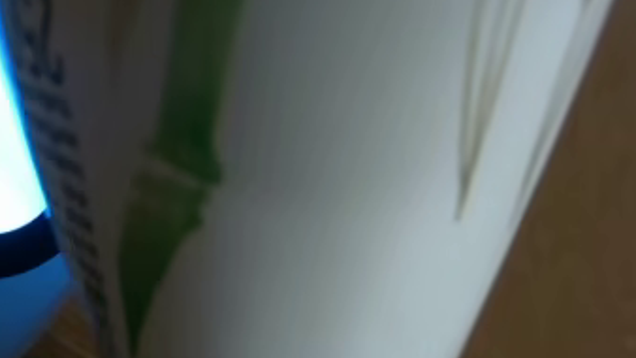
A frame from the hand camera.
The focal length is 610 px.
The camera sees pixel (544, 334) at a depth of 31.4 centimeters.
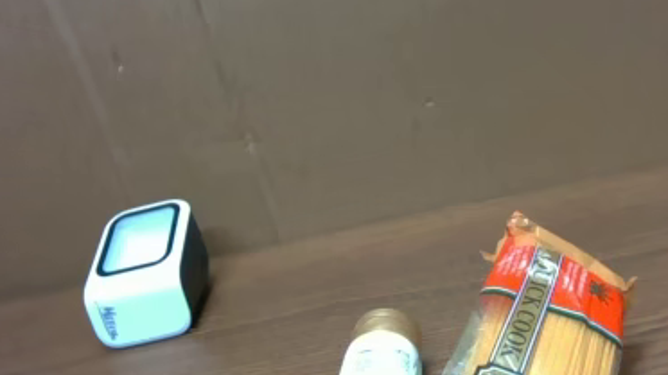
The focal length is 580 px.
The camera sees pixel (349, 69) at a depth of 58.6 centimeters.
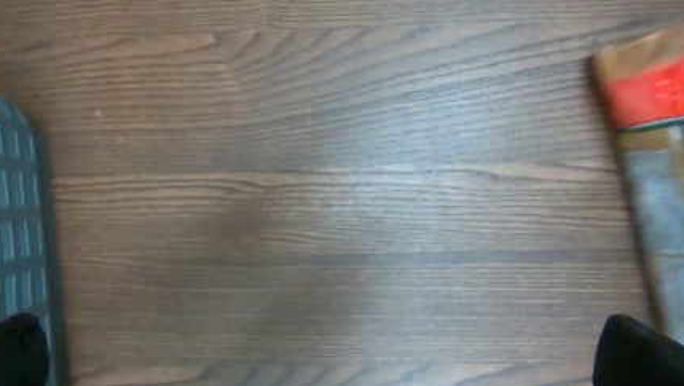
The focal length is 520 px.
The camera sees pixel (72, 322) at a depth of 43.8 centimeters.
